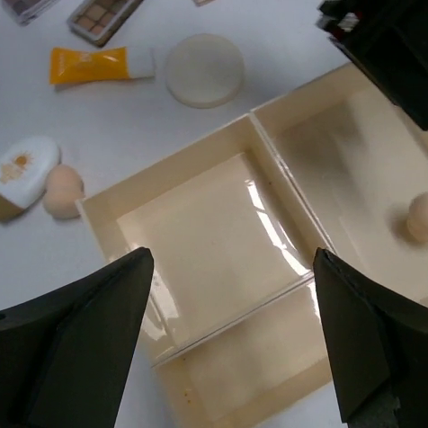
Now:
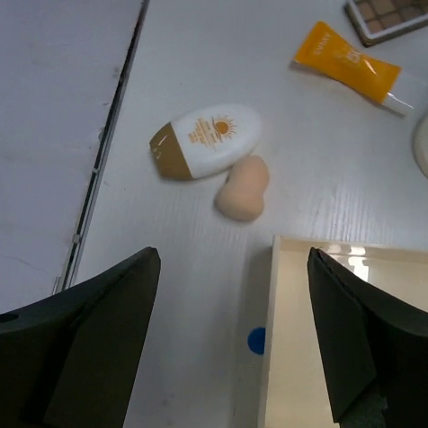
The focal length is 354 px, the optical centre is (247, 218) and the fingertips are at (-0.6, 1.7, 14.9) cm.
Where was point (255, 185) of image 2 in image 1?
[68, 183]
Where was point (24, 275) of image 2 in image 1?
out of view
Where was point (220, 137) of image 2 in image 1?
[24, 167]
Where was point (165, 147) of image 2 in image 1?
out of view
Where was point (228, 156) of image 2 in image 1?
[39, 176]
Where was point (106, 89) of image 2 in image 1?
out of view
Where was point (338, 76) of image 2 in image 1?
[92, 77]
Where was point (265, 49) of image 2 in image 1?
[29, 89]
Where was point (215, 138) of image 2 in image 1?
[20, 170]
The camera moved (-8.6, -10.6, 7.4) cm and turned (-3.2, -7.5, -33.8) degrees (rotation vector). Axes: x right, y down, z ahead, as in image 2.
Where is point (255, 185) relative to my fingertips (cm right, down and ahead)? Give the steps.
In image 1: (68, 183)
Lens distortion: small
Without the rotation = (68, 183) rotated by (3.2, 7.5, 33.8) degrees = (171, 88)
Disparity in y = 88 - 185 = -97 px
Pixels from centre = 88 - 218 = -130 px
Depth = (focal length × move down - pixels from centre × move ahead) / disparity = (354 × (-10.6) - (-130) × 7.4) / (-97) = (-3752.4 - (-962)) / (-97) = -2790.4 / (-97) = 28.8 cm
Right of the camera = (x - centre x) × depth / focal length = (255 - 247) × 28.8 / 354 = 0.7 cm
Down from the camera = (y - centre y) × depth / focal length = (185 - 218) × 28.8 / 354 = -2.7 cm
From the fingertips = (right, down, depth) - fingertips = (0.7, -2.7, 28.8) - (-0.6, 1.7, 14.9) = (1.3, -4.4, 13.9) cm
Between the fingers? no
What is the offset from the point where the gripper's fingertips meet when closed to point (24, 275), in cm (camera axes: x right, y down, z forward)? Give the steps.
In image 1: out of view, so can't triangulate
Depth ≈ 30.2 cm
Right of the camera ≈ -19.3 cm
Down from the camera ≈ 5.0 cm
From the fingertips = (right, down, depth) - fingertips = (-19.3, 5.0, 30.2) - (-0.6, 1.7, 14.9) = (-18.7, 3.3, 15.3) cm
Between the fingers? no
